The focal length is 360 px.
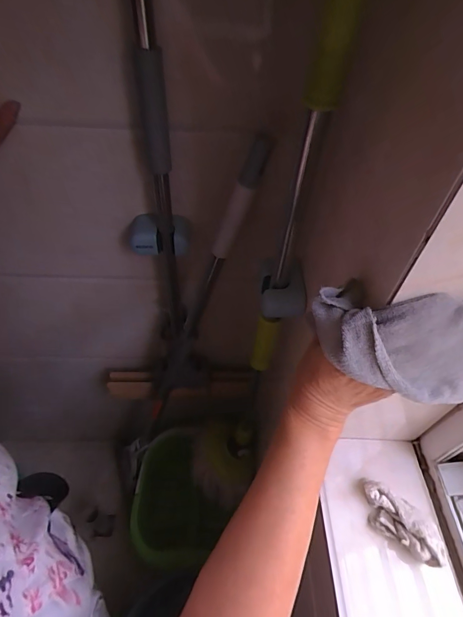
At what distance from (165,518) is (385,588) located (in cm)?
91.8

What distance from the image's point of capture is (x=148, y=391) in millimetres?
980

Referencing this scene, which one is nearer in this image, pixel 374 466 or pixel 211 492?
pixel 374 466

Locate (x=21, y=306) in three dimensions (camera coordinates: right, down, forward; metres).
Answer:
(-0.478, -0.004, 0.833)

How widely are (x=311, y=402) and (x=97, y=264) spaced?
55.2 cm

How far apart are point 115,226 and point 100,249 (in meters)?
0.069

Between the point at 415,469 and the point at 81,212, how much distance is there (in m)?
0.620

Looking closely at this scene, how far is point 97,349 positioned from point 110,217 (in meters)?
0.451

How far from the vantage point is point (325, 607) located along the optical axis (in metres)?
1.129

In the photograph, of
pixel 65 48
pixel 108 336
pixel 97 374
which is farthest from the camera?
pixel 97 374

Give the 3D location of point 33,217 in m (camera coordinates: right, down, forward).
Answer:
(-0.341, -0.156, 0.627)

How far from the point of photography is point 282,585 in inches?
11.08

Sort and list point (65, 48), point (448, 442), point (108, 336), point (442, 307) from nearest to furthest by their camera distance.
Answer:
1. point (442, 307)
2. point (448, 442)
3. point (65, 48)
4. point (108, 336)

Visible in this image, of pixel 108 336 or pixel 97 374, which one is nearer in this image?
pixel 108 336

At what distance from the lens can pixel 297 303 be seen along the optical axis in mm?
499

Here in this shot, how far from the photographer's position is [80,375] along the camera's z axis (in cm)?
106.0

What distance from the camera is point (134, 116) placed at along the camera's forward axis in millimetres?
505

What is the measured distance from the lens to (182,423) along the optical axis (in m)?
1.318

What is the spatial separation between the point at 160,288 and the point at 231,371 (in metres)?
0.336

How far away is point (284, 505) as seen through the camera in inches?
11.62

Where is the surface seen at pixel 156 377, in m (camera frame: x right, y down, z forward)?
(-0.194, 0.179, 0.943)

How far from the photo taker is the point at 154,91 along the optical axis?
1.527ft

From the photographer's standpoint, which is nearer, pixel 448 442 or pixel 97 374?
pixel 448 442
